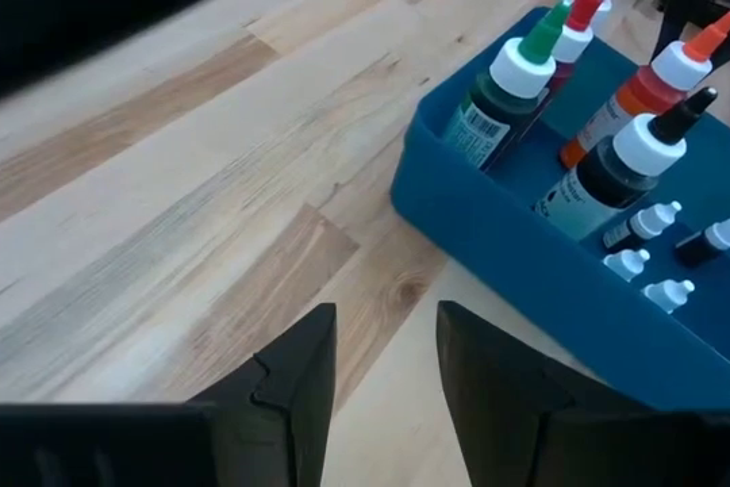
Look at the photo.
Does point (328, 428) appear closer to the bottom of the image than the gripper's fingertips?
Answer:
Yes
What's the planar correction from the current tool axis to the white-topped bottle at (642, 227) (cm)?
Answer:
Right: 17.4 centimetres and down: 2.6 centimetres
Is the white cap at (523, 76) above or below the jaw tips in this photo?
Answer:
Above
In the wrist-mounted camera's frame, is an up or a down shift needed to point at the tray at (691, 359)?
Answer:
Down
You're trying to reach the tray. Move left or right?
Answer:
Right
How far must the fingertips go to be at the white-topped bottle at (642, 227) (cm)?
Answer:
24.2 centimetres
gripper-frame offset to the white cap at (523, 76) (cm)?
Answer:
Right: 7.3 centimetres, up: 6.1 centimetres and forward: 12.9 centimetres
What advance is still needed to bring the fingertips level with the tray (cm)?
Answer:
7.9 centimetres
